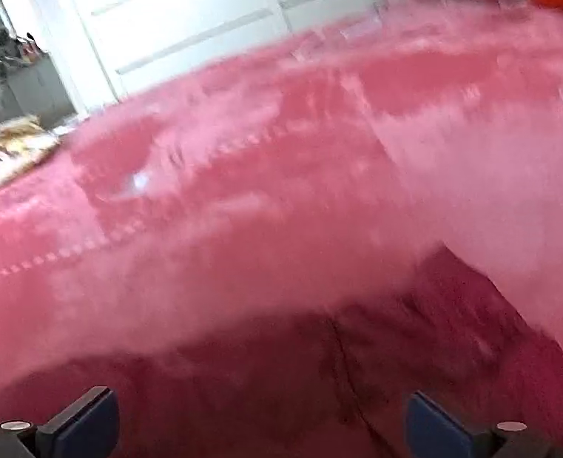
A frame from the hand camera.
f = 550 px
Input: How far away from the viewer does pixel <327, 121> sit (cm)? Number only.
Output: 66.5
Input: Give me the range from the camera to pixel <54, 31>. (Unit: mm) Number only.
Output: 2438
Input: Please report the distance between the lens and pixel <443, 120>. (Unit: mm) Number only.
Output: 549
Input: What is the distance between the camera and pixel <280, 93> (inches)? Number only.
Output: 35.2
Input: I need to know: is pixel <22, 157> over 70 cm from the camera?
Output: yes
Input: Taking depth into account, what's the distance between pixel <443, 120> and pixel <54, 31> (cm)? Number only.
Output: 244.1
